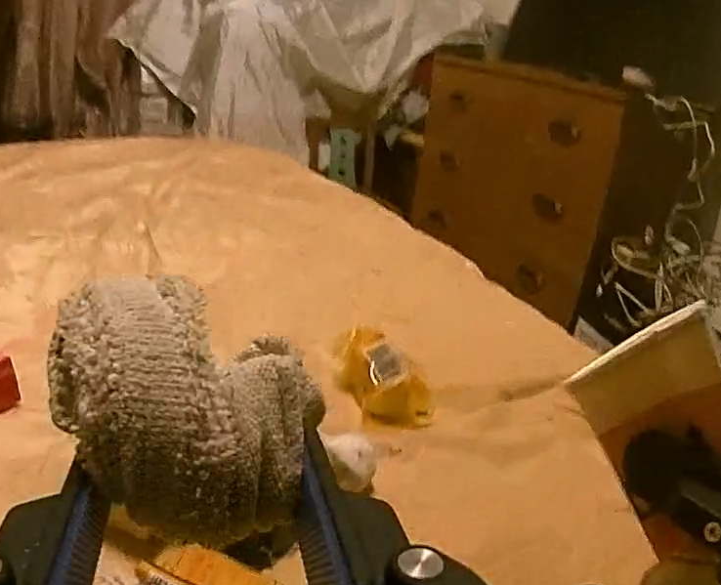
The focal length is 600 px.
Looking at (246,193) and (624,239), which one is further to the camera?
(624,239)

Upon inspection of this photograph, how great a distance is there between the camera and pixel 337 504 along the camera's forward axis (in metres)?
0.097

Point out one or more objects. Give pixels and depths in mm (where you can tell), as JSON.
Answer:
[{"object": "bag", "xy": [675, 388]}, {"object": "yellow wrapper", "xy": [387, 375], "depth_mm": 466}, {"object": "wooden dresser", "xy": [519, 173], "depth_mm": 1573}, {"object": "balled grey sock", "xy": [177, 417], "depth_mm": 103}]

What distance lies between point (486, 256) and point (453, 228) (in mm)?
178

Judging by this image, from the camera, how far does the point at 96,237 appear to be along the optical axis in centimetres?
76.2

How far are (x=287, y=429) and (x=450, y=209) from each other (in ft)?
5.898

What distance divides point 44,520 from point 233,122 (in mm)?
2027

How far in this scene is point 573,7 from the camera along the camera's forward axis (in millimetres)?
1693

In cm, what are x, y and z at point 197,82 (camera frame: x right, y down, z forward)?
(-56.2, -77.2, 203.4)

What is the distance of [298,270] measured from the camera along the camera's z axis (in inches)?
29.57

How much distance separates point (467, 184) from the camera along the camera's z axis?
1.778m

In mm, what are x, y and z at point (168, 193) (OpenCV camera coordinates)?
(-328, -174, 993)

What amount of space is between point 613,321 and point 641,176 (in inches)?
13.43

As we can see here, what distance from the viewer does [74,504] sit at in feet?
0.294

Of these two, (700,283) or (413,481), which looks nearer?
(413,481)

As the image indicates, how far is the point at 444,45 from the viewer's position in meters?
2.060

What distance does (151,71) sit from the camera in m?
2.101

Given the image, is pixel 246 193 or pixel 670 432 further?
pixel 246 193
